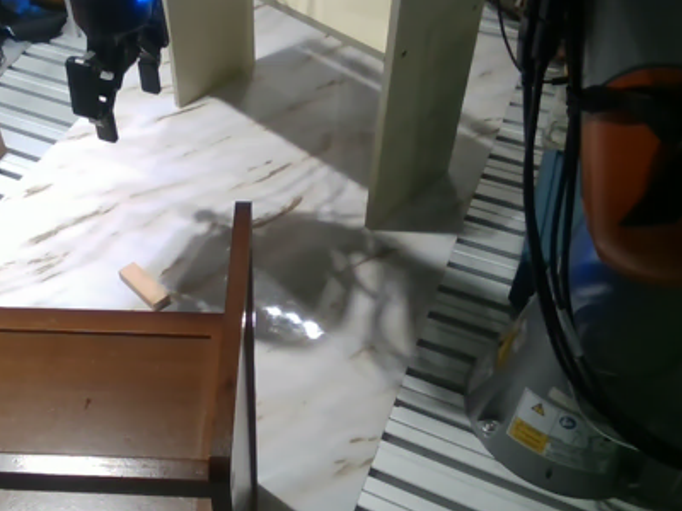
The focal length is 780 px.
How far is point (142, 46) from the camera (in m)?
0.79
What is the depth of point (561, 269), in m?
0.69
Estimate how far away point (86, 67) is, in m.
0.73
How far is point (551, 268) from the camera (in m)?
0.70
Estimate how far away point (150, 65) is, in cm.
84.0
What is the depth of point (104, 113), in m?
0.78
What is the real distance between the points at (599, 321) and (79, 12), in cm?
53.7
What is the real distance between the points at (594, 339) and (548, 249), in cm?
9.5
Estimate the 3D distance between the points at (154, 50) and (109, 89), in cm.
7.9
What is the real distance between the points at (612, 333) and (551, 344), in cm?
5.2
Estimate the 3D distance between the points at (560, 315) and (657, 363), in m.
0.08
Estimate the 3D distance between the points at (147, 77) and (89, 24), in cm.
13.3
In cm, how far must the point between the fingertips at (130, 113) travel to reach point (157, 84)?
4.6
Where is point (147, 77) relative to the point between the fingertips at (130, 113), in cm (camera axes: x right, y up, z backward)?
1.7, 4.2, -1.3
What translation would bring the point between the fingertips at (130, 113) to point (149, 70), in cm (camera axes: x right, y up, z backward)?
2.0, 4.7, -0.4
